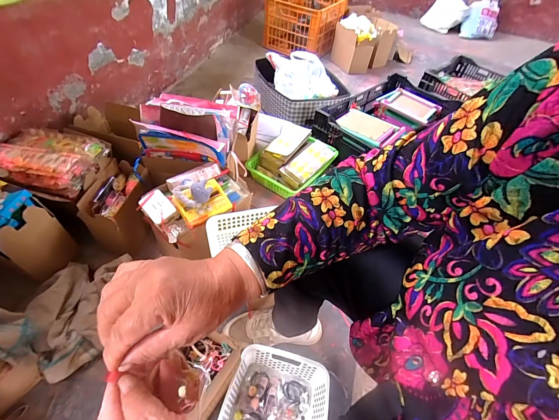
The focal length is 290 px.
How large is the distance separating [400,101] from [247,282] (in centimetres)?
136.1

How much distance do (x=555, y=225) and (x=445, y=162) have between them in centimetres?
9.0

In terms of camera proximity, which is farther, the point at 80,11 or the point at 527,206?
the point at 80,11

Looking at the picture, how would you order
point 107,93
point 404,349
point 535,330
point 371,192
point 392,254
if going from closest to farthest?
point 535,330, point 404,349, point 371,192, point 392,254, point 107,93

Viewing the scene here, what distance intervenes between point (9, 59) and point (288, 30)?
1.638 m

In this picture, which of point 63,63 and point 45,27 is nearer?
point 45,27

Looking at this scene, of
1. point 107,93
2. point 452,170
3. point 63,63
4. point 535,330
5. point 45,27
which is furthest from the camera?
point 107,93

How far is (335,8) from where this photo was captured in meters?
1.919

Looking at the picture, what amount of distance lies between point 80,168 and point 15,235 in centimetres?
20.5

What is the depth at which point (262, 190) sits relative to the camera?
1098 mm

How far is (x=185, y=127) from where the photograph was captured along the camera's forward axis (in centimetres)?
74.1

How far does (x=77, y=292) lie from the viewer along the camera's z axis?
0.716m

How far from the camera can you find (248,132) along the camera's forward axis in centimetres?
105.7

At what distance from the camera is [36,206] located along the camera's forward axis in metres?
0.692

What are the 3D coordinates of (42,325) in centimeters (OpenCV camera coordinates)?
(-51.3, 25.0, 63.1)

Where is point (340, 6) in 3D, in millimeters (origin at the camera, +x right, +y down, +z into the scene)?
(408, -1363, 1957)

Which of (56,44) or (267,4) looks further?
(267,4)

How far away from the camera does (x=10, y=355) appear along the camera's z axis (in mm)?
521

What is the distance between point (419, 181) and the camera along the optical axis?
0.270 m

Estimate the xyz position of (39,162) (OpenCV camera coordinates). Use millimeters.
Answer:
(-602, -120, 730)

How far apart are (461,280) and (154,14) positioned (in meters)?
1.592

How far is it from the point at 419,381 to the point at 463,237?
123 mm

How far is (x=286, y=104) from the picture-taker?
3.995 ft
